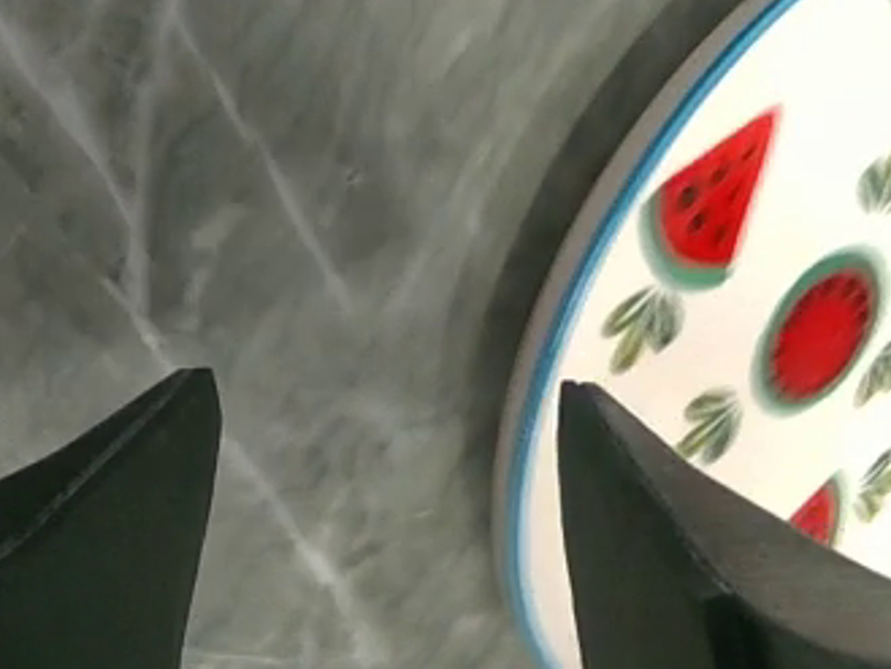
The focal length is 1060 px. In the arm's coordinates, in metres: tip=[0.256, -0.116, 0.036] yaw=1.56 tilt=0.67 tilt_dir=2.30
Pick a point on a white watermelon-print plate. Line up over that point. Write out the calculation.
White watermelon-print plate: pixel (851, 261)
Going straight down, the gripper lands at: (293, 306)
Error right in the image ≈ 0.133 m
Error up in the image ≈ -0.019 m (measured in the arm's xy plane; from this camera angle, the point appears above the landing spot)
Image right, in the arm's axes = (cos(yaw), sin(yaw)) = (cos(1.56), sin(1.56)) = (0.011, 1.000)
Image up, in the arm's axes = (-sin(yaw), cos(yaw)) = (-1.000, 0.011)
Move = error right · image right + error up · image up = 0.133 · (0.011, 1.000) + (-0.019) · (-1.000, 0.011) = (0.020, 0.133) m
New position = tip + move = (0.256, -0.116) + (0.020, 0.133) = (0.276, 0.017) m
Distance to move = √(0.020² + 0.133²) = 0.134 m
Lined up already (within 0.02 m)? 0.134 ≥ 0.02, so no
